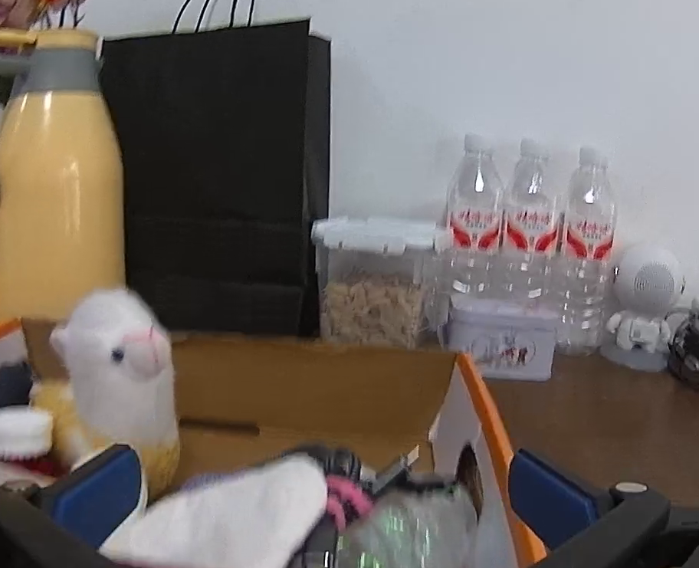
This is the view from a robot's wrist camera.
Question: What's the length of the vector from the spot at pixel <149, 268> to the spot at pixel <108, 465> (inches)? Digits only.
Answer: 19.9

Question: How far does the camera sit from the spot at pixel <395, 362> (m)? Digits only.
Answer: 0.366

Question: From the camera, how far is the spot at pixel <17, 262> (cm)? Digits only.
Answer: 44.3

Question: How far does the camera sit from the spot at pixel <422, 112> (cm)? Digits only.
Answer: 61.5

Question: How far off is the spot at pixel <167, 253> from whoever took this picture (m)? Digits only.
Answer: 0.580

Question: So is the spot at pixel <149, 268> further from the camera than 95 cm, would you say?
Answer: No.

